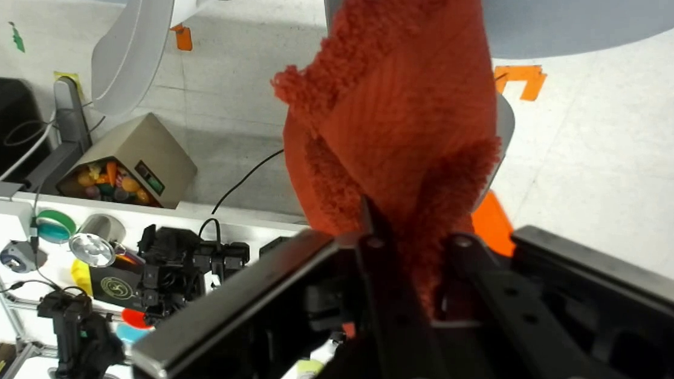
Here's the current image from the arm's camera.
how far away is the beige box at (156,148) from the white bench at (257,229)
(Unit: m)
0.73 m
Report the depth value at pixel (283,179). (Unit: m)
1.62 m
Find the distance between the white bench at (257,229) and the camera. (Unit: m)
0.92 m
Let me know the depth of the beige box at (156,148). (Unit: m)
1.47 m
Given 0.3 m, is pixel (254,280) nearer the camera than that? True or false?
true
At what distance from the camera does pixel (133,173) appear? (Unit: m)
1.34 m
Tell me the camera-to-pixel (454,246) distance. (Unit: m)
0.13 m
